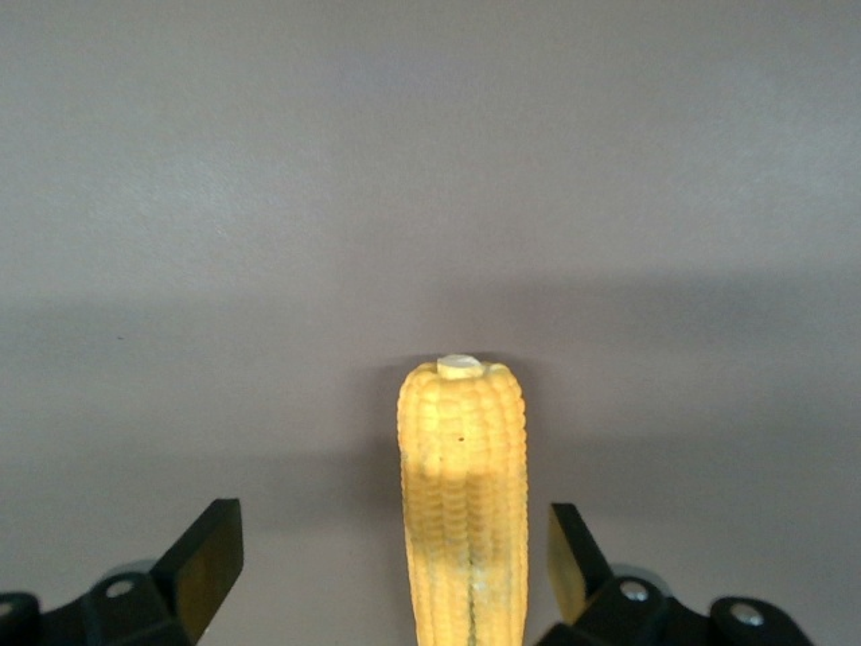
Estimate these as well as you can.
In the approach direction, what's the distance between the fingertips and the cob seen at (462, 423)? Tell me briefly.
1.4 centimetres more.
Should you shift left or right to be lined up with the cob? Tell me briefly.
Right, that's it.
